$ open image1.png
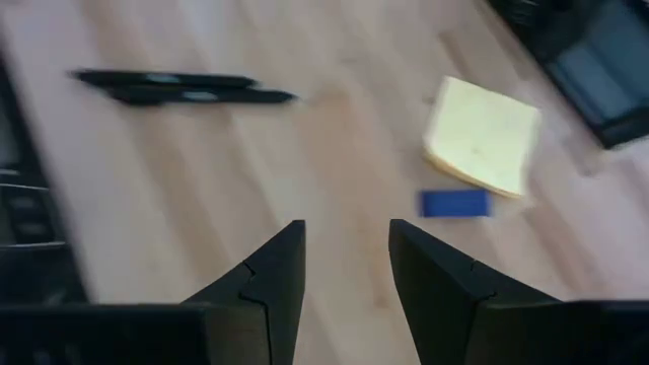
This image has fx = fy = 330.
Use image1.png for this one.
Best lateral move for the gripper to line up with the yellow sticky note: right.
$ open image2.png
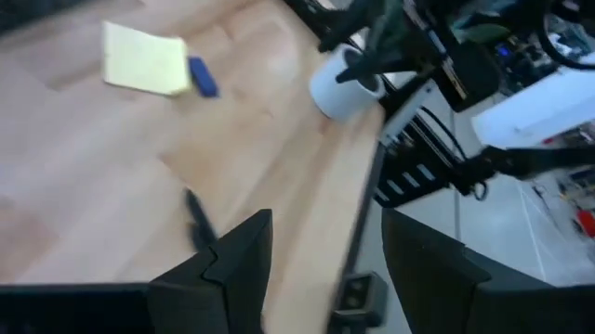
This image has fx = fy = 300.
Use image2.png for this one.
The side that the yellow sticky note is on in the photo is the left.
